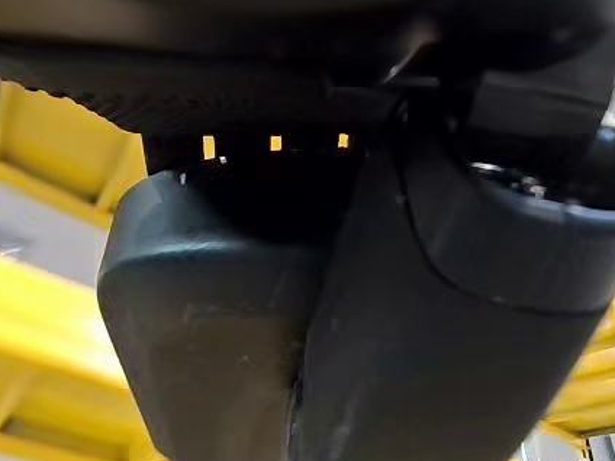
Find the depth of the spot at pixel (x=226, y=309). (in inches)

It's roughly 3.0 inches from the lens.

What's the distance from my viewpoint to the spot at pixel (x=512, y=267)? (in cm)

5.9 centimetres or so.

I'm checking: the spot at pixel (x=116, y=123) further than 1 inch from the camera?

yes

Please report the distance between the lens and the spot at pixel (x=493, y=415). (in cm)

That's 7.1 centimetres.

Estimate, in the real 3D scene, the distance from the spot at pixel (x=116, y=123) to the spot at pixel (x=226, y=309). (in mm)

Roughly 37 millimetres.

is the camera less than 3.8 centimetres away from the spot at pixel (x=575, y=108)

no

